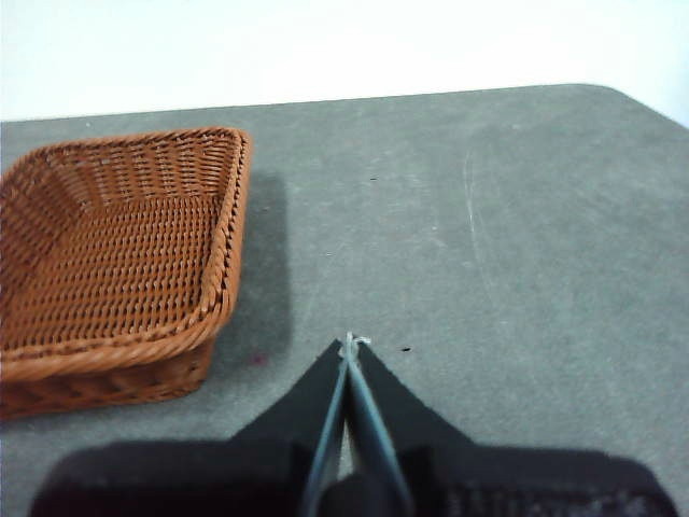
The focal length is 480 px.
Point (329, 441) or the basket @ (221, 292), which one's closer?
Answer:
Point (329, 441).
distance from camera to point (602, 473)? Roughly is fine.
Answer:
55 millimeters.
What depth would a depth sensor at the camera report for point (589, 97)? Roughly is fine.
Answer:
674 millimeters.
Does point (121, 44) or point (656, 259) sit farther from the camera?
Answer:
Point (121, 44).
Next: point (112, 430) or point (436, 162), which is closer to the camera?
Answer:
Point (112, 430).
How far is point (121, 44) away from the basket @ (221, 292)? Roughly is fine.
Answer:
577 millimeters.
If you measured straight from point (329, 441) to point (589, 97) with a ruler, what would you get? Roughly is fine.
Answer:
717 millimeters.
